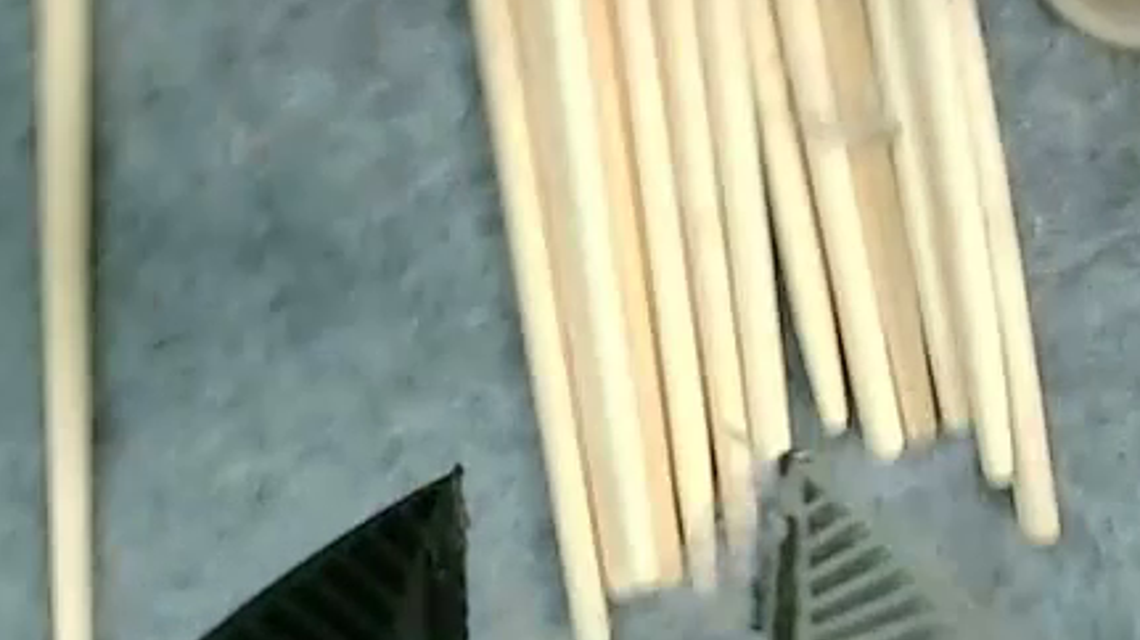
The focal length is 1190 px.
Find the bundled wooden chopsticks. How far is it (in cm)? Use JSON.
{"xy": [718, 149], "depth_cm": 16.1}
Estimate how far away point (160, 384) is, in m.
0.181
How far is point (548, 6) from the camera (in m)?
0.156
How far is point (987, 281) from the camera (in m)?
0.165
